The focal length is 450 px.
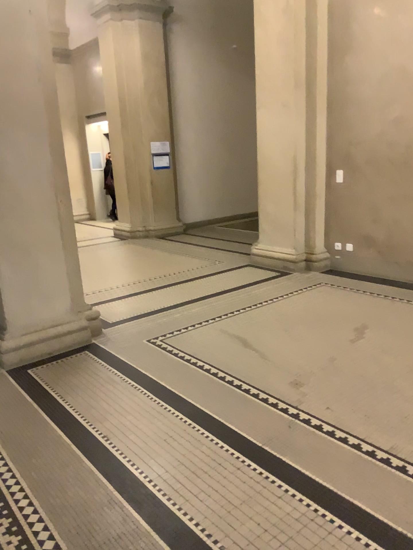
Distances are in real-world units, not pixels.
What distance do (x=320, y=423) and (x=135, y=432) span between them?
1029 mm

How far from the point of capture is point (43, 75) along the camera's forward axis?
332cm

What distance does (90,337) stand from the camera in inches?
152

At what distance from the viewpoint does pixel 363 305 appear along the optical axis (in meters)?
4.35

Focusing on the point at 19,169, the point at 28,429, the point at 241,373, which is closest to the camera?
the point at 28,429

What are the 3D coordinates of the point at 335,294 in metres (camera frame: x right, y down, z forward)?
(1.33, 0.26, 4.66)

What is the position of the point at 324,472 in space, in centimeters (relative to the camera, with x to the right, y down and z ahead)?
(56, 95, 212)

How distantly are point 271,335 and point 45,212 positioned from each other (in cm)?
206

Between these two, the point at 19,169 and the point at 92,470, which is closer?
the point at 92,470

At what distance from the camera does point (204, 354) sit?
3461 mm

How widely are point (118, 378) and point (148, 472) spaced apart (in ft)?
3.55

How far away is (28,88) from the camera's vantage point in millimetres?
3289

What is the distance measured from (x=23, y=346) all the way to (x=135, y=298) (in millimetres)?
1493

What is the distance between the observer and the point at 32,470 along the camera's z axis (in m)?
2.23

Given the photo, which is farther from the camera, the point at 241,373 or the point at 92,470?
the point at 241,373

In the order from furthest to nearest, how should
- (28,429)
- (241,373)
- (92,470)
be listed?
(241,373), (28,429), (92,470)

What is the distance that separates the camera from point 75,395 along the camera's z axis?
295cm

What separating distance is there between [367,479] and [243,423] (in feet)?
2.38

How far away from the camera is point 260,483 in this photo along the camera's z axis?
81.3 inches

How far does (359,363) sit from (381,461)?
3.63ft

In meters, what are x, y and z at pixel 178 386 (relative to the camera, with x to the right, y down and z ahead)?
(-0.18, 0.78, 3.01)

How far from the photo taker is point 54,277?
3.69 m
